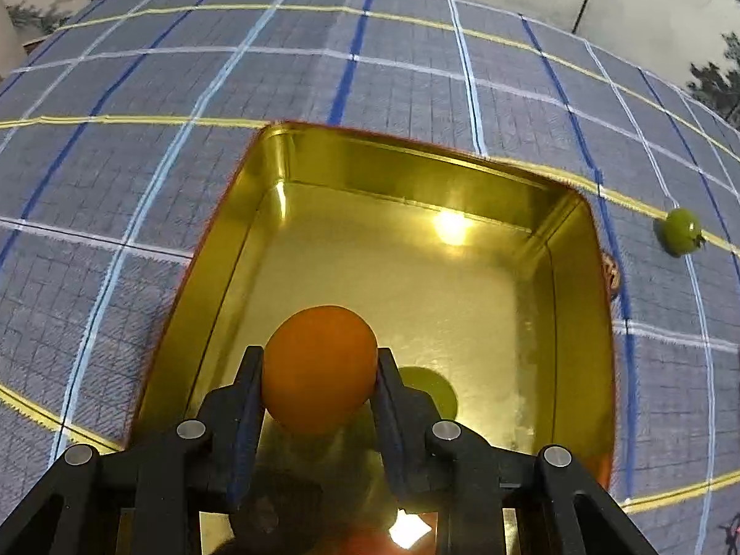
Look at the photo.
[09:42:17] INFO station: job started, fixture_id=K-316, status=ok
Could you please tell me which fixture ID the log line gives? Fixture ID K-316
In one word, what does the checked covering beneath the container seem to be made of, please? Fabric
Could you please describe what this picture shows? A black gripper holds a round orange object over an open gold-coloured container on a checked cloth, with a small green fruit lying off to the right.
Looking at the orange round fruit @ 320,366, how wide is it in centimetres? 3.3
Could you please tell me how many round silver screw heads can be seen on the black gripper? There are four.
